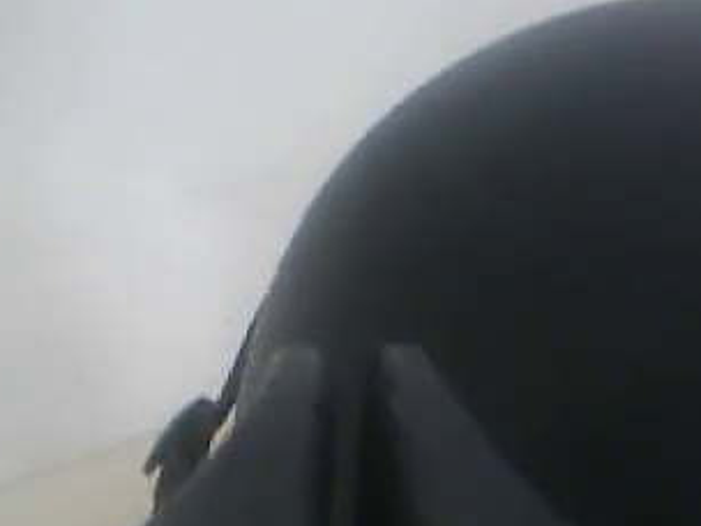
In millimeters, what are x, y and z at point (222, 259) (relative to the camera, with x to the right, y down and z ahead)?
(-73, -2, 653)

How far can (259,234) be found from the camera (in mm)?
656

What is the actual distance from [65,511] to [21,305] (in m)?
0.130

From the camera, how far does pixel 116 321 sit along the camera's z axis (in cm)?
64.1

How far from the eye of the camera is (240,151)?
62.0 centimetres

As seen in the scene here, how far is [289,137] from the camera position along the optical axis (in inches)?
24.78

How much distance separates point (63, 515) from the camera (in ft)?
2.161

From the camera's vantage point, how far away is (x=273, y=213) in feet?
2.139

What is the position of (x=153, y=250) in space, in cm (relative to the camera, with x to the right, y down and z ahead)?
(-10.9, -0.7, 62.7)

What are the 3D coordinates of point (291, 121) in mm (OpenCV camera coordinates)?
(-33, -79, 624)

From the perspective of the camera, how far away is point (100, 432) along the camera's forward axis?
67.7cm

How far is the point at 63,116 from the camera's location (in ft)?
1.843

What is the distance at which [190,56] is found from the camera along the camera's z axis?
0.575 metres

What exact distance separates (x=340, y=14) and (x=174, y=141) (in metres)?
0.112
